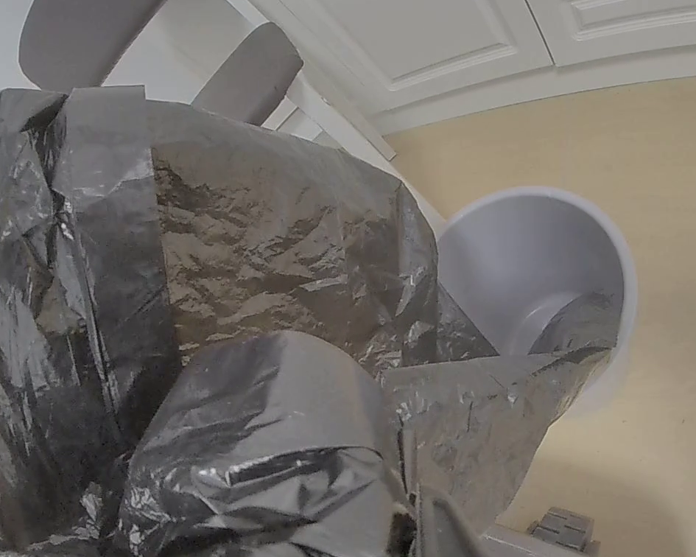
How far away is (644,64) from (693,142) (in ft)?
0.566

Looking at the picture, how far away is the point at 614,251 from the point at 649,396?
0.251m

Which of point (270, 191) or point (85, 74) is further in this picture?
point (85, 74)

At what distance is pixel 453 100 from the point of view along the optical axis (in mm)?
772

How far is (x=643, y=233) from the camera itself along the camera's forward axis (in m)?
0.452

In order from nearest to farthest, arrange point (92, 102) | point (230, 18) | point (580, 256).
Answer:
point (92, 102), point (580, 256), point (230, 18)

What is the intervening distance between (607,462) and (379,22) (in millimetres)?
796

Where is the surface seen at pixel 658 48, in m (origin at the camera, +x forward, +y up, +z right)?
(0.451, 0.392, 0.499)

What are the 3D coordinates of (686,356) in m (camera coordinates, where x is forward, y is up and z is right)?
(0.357, -0.094, 0.416)

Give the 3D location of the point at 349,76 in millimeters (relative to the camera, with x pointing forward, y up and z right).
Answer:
(794, 446, -5)

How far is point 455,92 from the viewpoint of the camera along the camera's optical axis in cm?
74.8

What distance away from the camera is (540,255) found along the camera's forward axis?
1.361 ft

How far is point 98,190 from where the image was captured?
11.6cm

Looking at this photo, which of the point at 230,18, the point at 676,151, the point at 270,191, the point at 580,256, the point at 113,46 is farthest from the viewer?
the point at 230,18

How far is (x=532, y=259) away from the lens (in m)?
0.427

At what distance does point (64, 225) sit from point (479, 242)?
1.268ft

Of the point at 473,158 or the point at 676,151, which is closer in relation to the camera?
the point at 676,151

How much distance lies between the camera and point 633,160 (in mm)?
501

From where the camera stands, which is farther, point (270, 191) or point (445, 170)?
point (445, 170)

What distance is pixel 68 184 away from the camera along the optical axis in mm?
112

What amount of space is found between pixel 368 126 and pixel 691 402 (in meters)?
0.825

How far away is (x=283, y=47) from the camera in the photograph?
439 mm

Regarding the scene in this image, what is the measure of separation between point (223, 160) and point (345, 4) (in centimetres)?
64.0
